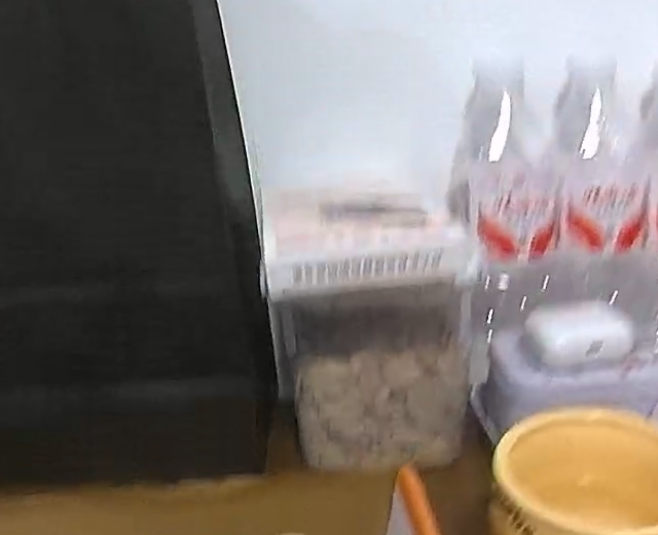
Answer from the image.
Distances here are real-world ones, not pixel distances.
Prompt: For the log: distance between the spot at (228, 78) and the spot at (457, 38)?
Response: approximately 15 cm

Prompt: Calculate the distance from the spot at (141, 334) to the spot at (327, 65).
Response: approximately 21 cm

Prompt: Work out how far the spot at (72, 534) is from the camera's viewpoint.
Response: approximately 31 cm

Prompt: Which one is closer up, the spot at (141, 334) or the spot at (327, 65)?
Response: the spot at (141, 334)

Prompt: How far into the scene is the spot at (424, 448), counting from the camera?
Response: approximately 43 cm

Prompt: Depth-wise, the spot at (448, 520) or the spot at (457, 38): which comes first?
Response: the spot at (448, 520)

